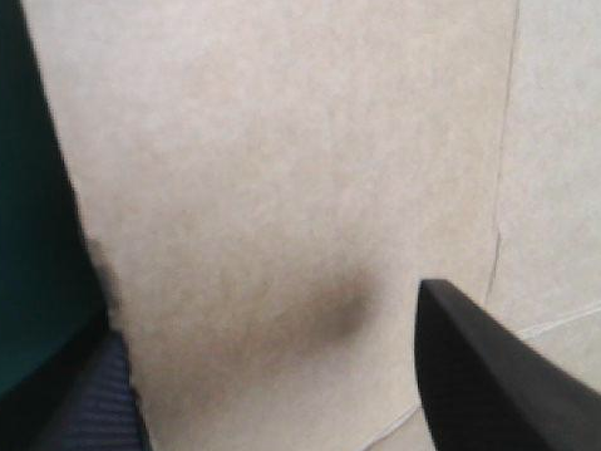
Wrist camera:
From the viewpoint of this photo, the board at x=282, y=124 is 4 inches away.
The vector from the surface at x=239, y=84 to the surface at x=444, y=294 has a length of 2 inches.
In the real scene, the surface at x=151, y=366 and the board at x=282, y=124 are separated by 2 inches, point to point.
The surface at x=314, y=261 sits 5 inches from the camera.
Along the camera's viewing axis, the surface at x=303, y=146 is 4 inches out.
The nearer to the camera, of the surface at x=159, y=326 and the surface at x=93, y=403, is the surface at x=93, y=403.
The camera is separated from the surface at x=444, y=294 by 4 inches.
